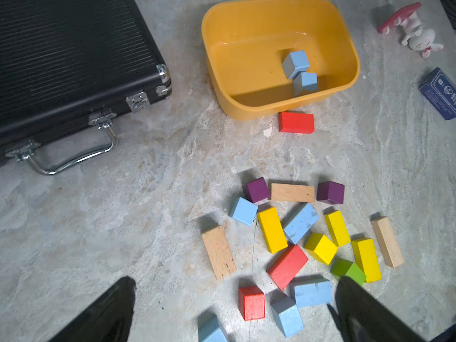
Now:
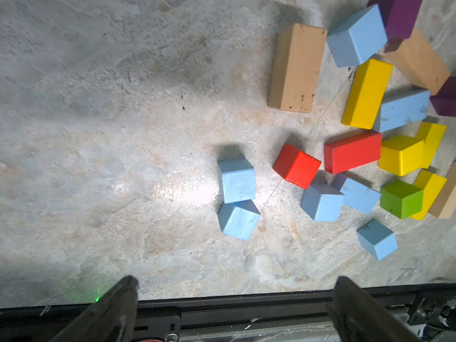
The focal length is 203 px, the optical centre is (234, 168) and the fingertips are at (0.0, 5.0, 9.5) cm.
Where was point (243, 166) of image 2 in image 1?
[212, 327]
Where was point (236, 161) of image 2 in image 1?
[207, 325]
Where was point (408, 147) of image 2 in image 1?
[318, 243]
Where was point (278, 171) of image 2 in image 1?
[241, 313]
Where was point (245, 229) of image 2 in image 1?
out of view
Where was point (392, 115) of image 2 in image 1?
[295, 230]
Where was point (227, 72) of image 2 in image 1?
[181, 270]
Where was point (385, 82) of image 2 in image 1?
[277, 217]
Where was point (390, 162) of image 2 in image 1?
[316, 256]
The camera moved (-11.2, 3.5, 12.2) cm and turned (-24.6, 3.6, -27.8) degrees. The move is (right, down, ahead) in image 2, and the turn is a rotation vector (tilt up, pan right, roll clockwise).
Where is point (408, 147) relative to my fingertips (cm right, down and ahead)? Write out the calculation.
In image 1: (318, 243)
Lens distortion: small
Without the rotation = (318, 243) rotated by (24.6, -3.6, 27.8) degrees = (277, 179)
Parallax in x = 277 - 408 = -131 px
Pixels from centre = 277 - 234 = 43 px
Depth = (focal length * move right - pixels from centre * move ahead) / parallax = (203 * (-11.2) - 43 * 12.2) / (-131) = (-2273.6 - 524.6) / (-131) = -2798.2 / (-131) = 21.4 cm
Right of the camera = (x - centre x) * depth / focal length = (408 - 234) * 21.4 / 203 = 18.3 cm
Down from the camera = (y - centre y) * depth / focal length = (147 - 168) * 21.4 / 203 = -2.2 cm
Offset = (right, down, depth) - fingertips = (18.3, -2.2, 21.4) - (0.0, 5.0, 9.5) = (18.3, -7.2, 11.9) cm
If I closed now, would that point be between the fingertips? no
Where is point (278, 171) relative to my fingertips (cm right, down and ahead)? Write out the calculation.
In image 1: (241, 313)
Lens distortion: small
Without the rotation = (241, 313) rotated by (24.6, -3.6, 27.8) degrees = (190, 197)
Parallax in x = 190 - 278 = -88 px
Pixels from centre = 190 - 234 = -44 px
Depth = (focal length * move right - pixels from centre * move ahead) / parallax = (203 * (-11.2) - (-44) * 12.2) / (-88) = (-2273.6 - (-536.8)) / (-88) = -1736.8 / (-88) = 19.7 cm
Right of the camera = (x - centre x) * depth / focal length = (278 - 234) * 19.7 / 203 = 4.3 cm
Down from the camera = (y - centre y) * depth / focal length = (171 - 168) * 19.7 / 203 = 0.3 cm
Offset = (right, down, depth) - fingertips = (4.3, 0.3, 19.7) - (0.0, 5.0, 9.5) = (4.3, -4.7, 10.2) cm
If I closed now, would that point be between the fingertips? no
